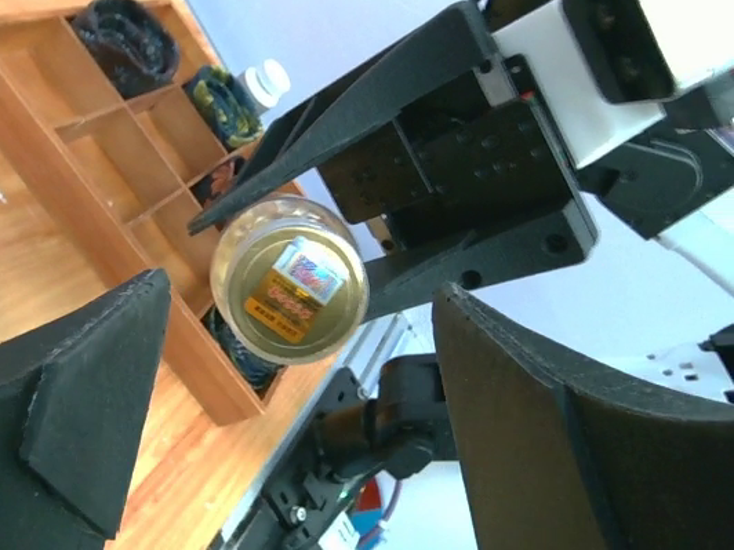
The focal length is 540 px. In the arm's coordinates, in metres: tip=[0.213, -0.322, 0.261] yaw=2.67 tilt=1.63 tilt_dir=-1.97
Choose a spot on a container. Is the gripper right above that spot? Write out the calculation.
Container: at (287, 273)
Where the gripper would land: (298, 291)
Gap right in the image ≈ -0.008 m
Gap up in the image ≈ -0.001 m
Image right, in the arm's axes = (cos(yaw), sin(yaw)) = (cos(2.67), sin(2.67)) = (-0.891, 0.454)
Image up, in the arm's axes = (-sin(yaw), cos(yaw)) = (-0.454, -0.891)
Move = gap right × image right + gap up × image up = -0.008 × (-0.891, 0.454) + (-0.001) × (-0.454, -0.891) = (0.008, -0.003) m
New position = tip + move = (0.213, -0.322) + (0.008, -0.003) = (0.221, -0.325) m
Length of the move = √(0.008² + (-0.003)²) = 0.009 m
Lined up (within 0.02 m)? 0.009 < 0.02, so yes
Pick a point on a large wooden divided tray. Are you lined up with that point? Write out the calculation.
Large wooden divided tray: at (113, 164)
Where the gripper would land: (298, 291)
Gap right in the image ≈ 0.018 m, ignoring height (the point only appears left of the landing spot because of the viewpoint)
Gap up in the image ≈ 0.267 m
Image right, in the arm's axes = (cos(yaw), sin(yaw)) = (cos(2.67), sin(2.67)) = (-0.891, 0.454)
Image up, in the arm's axes = (-sin(yaw), cos(yaw)) = (-0.454, -0.891)
Move = gap right × image right + gap up × image up = 0.018 × (-0.891, 0.454) + 0.267 × (-0.454, -0.891) = (-0.137, -0.230) m
New position = tip + move = (0.213, -0.322) + (-0.137, -0.230) = (0.076, -0.552) m
Length of the move = √((-0.137)² + (-0.230)²) = 0.268 m
Lined up (within 0.02 m)? 0.268 ≥ 0.02, so no
